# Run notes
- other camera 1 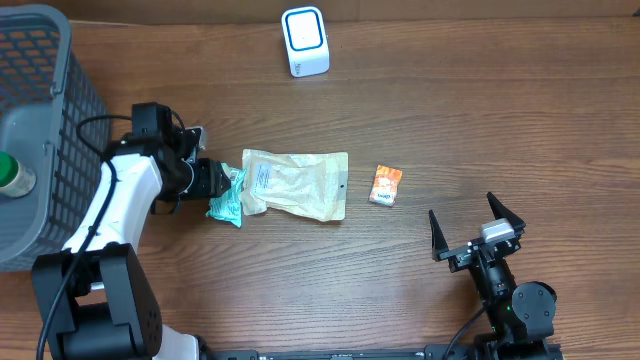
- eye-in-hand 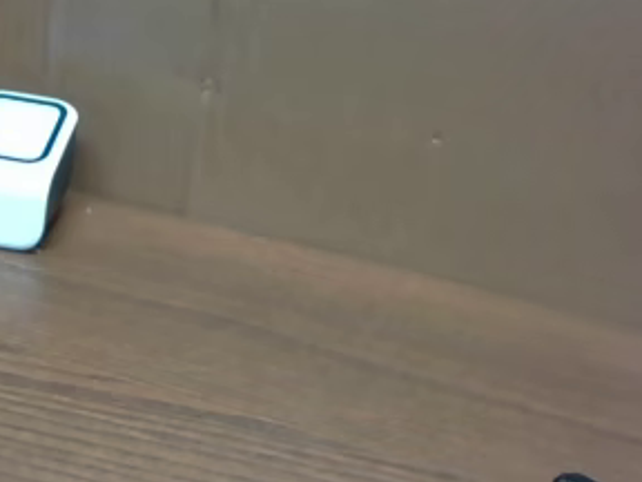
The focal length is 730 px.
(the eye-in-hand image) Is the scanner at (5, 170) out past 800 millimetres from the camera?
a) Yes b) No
b
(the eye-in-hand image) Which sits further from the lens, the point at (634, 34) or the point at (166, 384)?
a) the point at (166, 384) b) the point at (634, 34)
b
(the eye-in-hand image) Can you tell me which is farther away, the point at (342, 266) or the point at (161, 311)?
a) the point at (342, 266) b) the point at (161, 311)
a
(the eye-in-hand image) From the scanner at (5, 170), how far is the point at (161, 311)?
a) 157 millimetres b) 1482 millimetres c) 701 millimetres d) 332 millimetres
a
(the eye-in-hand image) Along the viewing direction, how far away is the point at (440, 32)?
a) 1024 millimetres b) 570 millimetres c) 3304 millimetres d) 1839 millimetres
b
